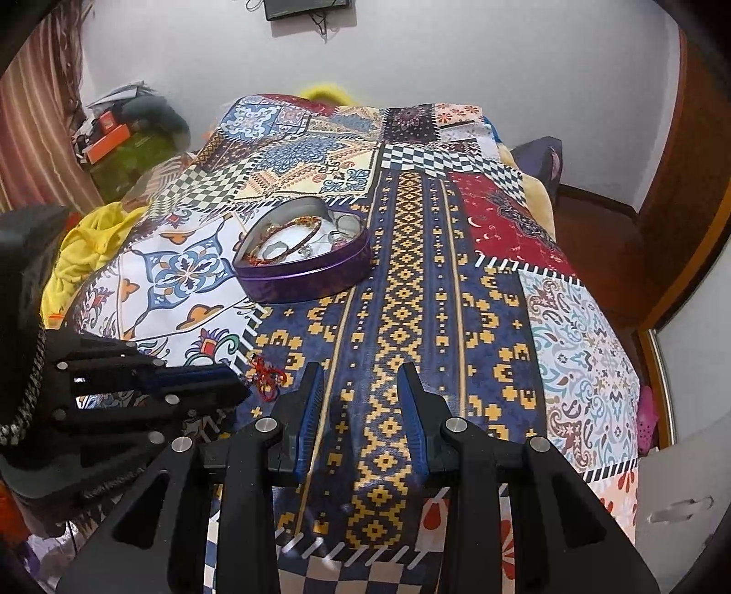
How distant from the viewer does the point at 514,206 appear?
277mm

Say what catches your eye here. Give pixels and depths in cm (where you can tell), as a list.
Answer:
- purple heart-shaped tin (306, 274): 18.0 cm
- red beaded bracelet (267, 377)
- bedspread (571, 320): 16.4 cm

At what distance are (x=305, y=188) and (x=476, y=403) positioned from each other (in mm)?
275

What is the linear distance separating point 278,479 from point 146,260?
269 millimetres

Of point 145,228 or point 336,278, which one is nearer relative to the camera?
point 336,278

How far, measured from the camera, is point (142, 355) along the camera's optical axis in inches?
5.22

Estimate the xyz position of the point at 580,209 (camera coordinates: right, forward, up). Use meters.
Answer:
(1.367, 1.245, 0.564)

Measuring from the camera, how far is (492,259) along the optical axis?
198mm

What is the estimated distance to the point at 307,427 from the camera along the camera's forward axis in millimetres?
79

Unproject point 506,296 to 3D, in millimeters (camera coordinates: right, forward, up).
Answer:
(104, 176, 4)

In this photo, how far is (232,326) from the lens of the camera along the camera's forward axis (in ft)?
0.62

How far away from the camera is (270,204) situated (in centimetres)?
28.7

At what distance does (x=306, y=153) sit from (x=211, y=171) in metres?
0.27

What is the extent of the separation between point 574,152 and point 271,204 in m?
1.70

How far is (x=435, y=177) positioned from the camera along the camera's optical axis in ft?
1.01

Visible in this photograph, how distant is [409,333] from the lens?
16.3cm

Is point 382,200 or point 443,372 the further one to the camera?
point 382,200

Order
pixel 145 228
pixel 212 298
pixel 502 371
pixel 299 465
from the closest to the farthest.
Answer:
pixel 299 465 < pixel 502 371 < pixel 212 298 < pixel 145 228
